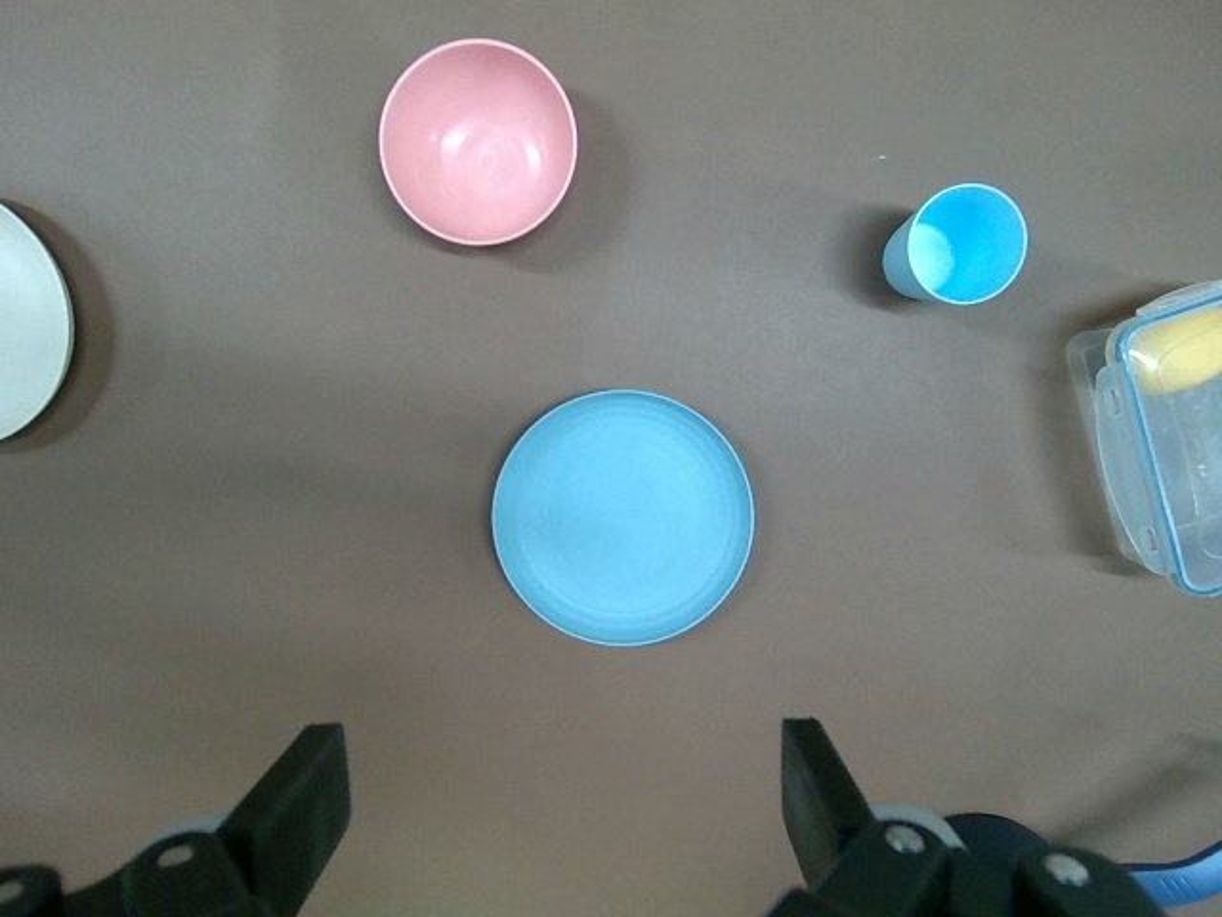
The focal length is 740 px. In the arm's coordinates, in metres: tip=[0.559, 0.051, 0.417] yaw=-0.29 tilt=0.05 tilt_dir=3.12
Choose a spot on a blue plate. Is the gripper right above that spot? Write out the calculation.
Blue plate: at (621, 501)
Where the gripper would land: (621, 468)
Gap right in the picture ≈ 0.001 m
Gap up in the picture ≈ -0.027 m
Picture right, in the arm's axes = (cos(yaw), sin(yaw)) = (cos(-0.29), sin(-0.29)) = (0.958, -0.286)
Picture up, in the arm's axes = (-sin(yaw), cos(yaw)) = (0.286, 0.958)
Move = gap right * picture right + gap up * picture up = 0.001 * (0.958, -0.286) + (-0.027) * (0.286, 0.958) = (-0.007, -0.026) m
New position = tip + move = (0.559, 0.051) + (-0.007, -0.026) = (0.552, 0.025) m
Length of the move = sqrt((-0.007)^2 + (-0.026)^2) = 0.027 m
Lined up (within 0.02 m)? 0.027 >= 0.02, so no
